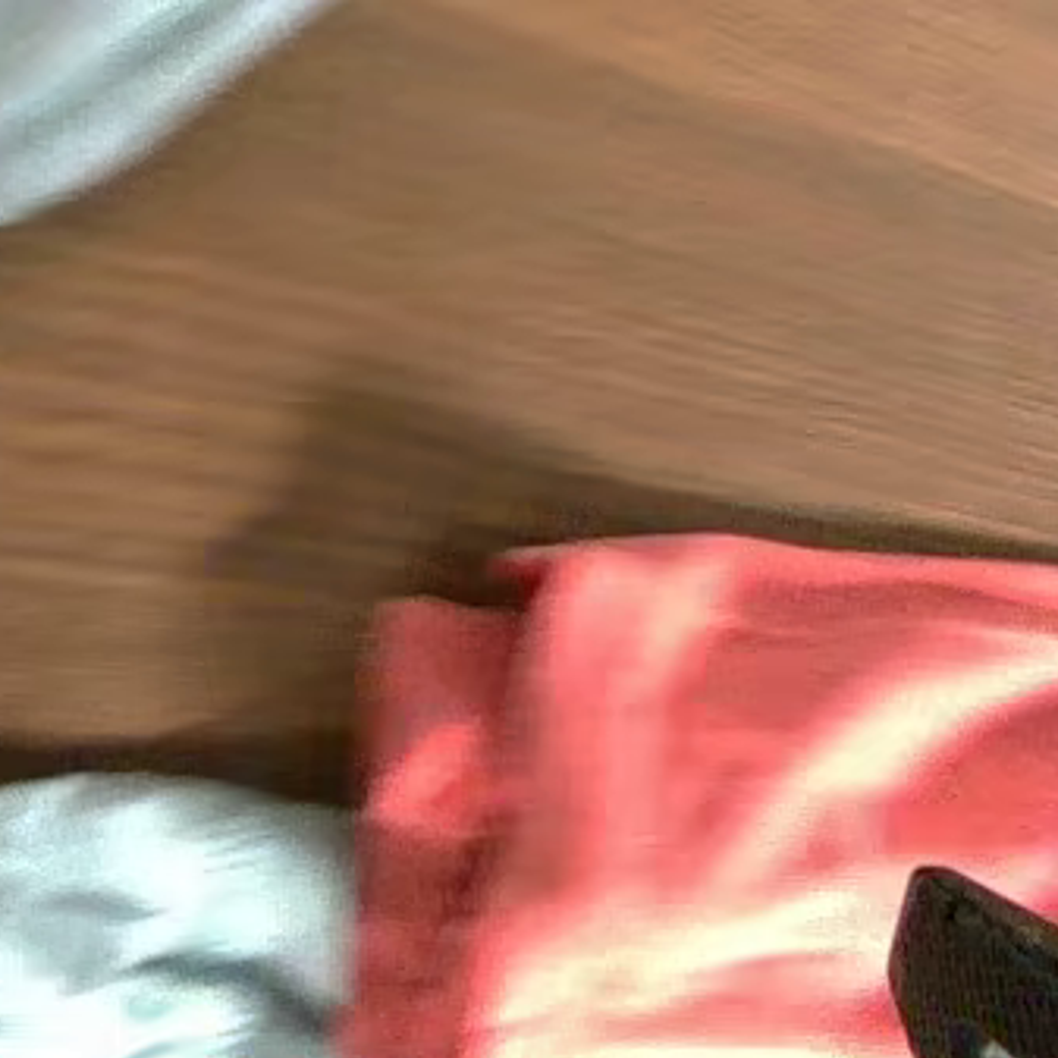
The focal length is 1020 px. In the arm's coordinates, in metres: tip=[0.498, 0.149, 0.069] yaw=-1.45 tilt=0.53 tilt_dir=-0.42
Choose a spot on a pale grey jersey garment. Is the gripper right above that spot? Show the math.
Pale grey jersey garment: at (130, 905)
Where the gripper would land: (267, 767)
Gap right in the picture ≈ -0.022 m
Gap up in the picture ≈ -0.018 m
Picture right, in the arm's axes = (cos(yaw), sin(yaw)) = (cos(-1.45), sin(-1.45)) = (0.121, -0.993)
Picture up, in the arm's axes = (-sin(yaw), cos(yaw)) = (0.993, 0.121)
Move = gap right × picture right + gap up × picture up = -0.022 × (0.121, -0.993) + (-0.018) × (0.993, 0.121) = (-0.021, 0.020) m
Target = tip + move = (0.498, 0.149) + (-0.021, 0.020) = (0.477, 0.169) m
Length of the move = √((-0.021)² + 0.020²) = 0.029 m
Lined up (within 0.02 m)? 0.029 ≥ 0.02, so no
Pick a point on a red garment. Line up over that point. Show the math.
Red garment: at (758, 723)
Where the gripper would land: (267, 767)
Gap right in the picture ≈ 0.076 m
Gap up in the picture ≈ 0.008 m
Picture right, in the arm's axes = (cos(yaw), sin(yaw)) = (cos(-1.45), sin(-1.45)) = (0.121, -0.993)
Picture up, in the arm's axes = (-sin(yaw), cos(yaw)) = (0.993, 0.121)
Move = gap right × picture right + gap up × picture up = 0.076 × (0.121, -0.993) + 0.008 × (0.993, 0.121) = (0.017, -0.074) m
Target = tip + move = (0.498, 0.149) + (0.017, -0.074) = (0.515, 0.075) m
Length of the move = √(0.017² + (-0.074)²) = 0.076 m
Already lined up (within 0.02 m)? 0.076 ≥ 0.02, so no
